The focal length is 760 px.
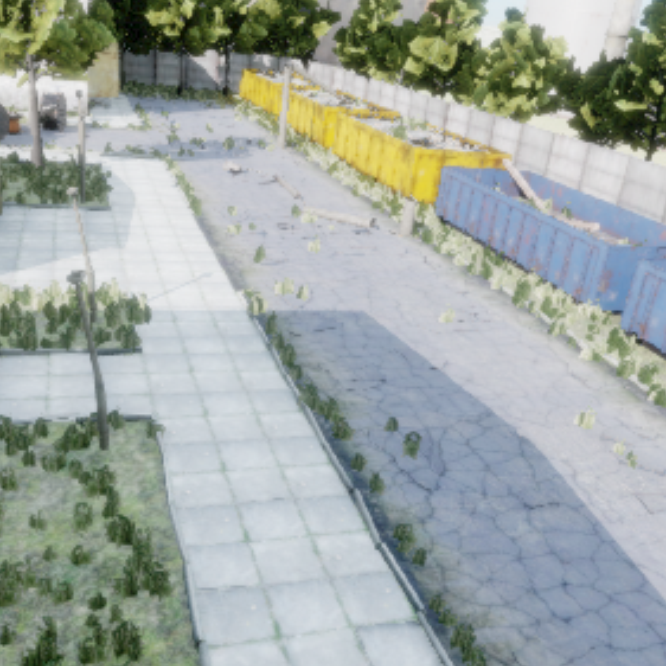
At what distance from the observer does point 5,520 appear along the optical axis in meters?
11.4

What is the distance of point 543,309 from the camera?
917 inches

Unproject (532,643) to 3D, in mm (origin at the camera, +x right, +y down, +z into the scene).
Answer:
(2716, 4243, 10293)

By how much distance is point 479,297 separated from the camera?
2421 cm

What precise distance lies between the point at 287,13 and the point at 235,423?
64750mm

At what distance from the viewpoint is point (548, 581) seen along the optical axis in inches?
457

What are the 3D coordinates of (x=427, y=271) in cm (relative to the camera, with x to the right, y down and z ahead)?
(326, -210, 2620)

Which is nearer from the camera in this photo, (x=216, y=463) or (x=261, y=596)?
(x=261, y=596)

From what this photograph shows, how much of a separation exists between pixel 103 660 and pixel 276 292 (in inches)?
548

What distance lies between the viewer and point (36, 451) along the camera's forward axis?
13.2 m

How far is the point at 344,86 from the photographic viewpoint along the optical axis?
213 feet

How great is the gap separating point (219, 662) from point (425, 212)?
26.3 metres

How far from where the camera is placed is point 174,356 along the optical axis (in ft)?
57.2

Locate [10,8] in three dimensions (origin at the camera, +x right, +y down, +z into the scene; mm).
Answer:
(-12465, -12532, 29447)

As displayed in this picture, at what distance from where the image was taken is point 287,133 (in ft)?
167

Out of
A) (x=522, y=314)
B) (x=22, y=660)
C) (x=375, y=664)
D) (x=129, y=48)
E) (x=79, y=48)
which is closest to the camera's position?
(x=22, y=660)

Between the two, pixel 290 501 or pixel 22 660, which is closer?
pixel 22 660

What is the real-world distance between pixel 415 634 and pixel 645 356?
13.7 metres

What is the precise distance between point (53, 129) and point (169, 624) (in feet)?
126

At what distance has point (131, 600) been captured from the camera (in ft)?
33.4

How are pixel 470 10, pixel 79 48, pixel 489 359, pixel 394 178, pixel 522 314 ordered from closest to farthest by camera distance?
pixel 489 359 < pixel 522 314 < pixel 79 48 < pixel 394 178 < pixel 470 10

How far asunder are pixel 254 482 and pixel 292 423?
7.67 ft

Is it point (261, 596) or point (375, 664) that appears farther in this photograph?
point (261, 596)
